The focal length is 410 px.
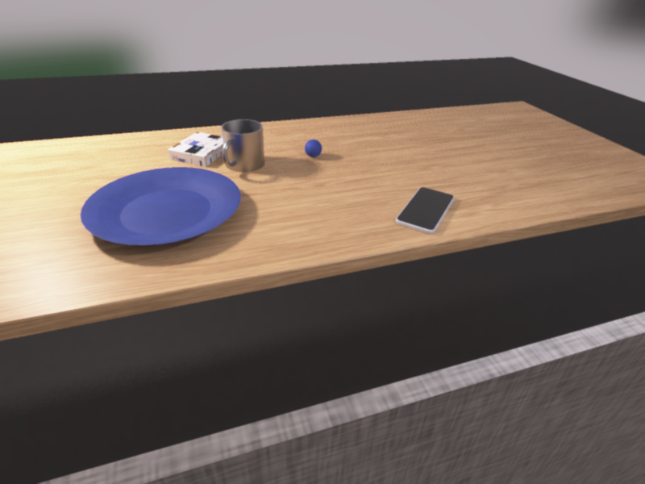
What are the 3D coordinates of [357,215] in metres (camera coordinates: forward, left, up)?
(0.751, -0.064, 0.047)

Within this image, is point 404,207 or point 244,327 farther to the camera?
point 244,327

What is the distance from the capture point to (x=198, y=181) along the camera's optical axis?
808 mm

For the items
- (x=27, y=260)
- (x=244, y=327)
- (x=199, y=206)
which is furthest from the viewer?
(x=244, y=327)

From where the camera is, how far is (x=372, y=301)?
1.794 metres

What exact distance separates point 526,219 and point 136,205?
0.710 metres

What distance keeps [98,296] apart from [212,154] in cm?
43.3

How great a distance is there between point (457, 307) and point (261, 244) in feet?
4.367

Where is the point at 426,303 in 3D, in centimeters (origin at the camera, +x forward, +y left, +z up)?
(179.3, -45.2, -26.7)

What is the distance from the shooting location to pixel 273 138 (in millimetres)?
1028

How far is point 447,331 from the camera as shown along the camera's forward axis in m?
1.666

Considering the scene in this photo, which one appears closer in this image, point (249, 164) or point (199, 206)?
point (199, 206)

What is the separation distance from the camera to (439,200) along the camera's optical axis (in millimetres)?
790

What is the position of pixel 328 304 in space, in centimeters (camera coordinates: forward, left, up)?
(176.9, -2.6, -26.7)

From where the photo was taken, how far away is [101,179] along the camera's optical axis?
0.827m

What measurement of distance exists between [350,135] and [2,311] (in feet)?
2.623

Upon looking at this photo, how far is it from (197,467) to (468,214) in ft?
2.104

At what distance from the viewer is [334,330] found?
1.652 m

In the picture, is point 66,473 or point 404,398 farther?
point 66,473

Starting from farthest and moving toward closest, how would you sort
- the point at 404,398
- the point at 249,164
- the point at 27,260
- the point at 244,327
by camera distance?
the point at 244,327, the point at 249,164, the point at 27,260, the point at 404,398

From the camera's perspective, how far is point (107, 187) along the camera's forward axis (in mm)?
757

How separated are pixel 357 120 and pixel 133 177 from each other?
0.621 metres

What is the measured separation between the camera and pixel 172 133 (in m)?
1.031
